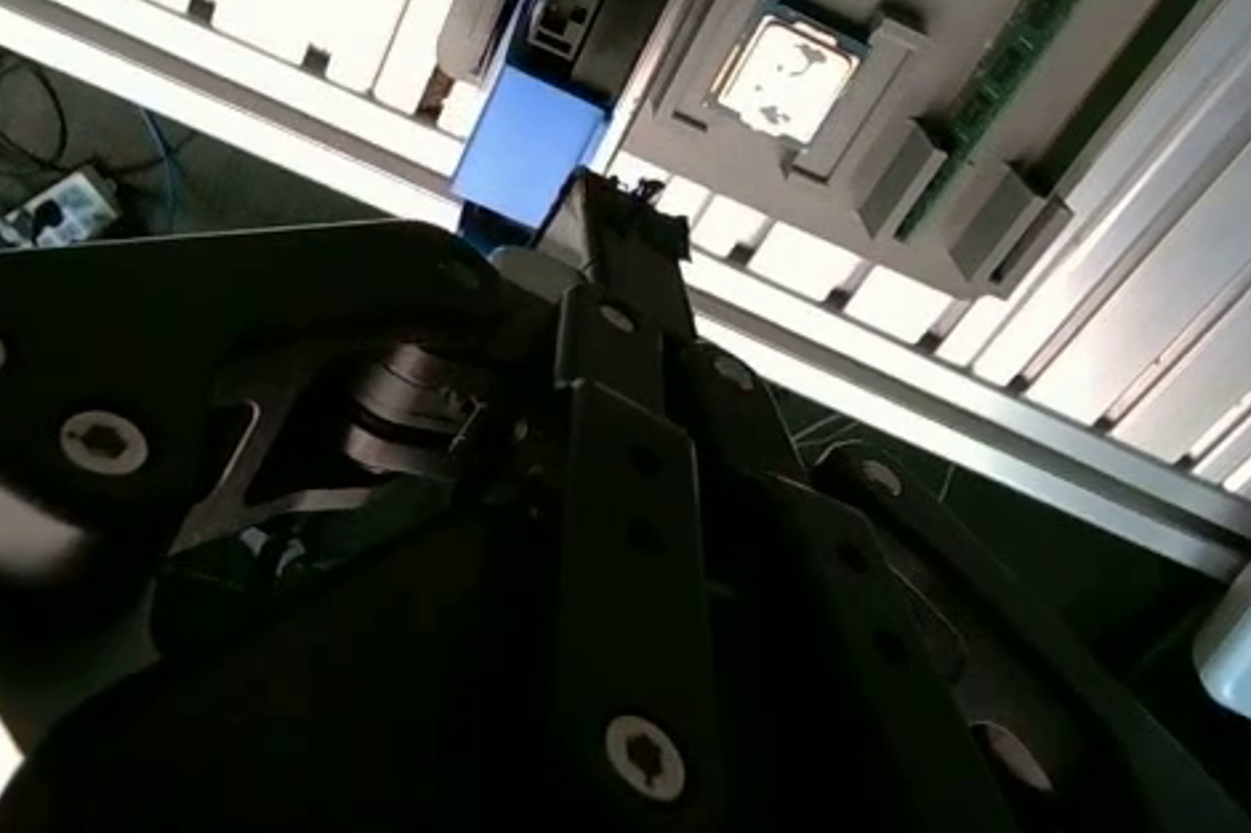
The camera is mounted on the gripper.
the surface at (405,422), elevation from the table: 0.241 m
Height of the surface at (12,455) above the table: 0.278 m
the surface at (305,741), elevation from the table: 0.289 m
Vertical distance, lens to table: 0.328 m
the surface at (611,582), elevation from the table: 0.272 m
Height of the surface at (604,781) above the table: 0.290 m
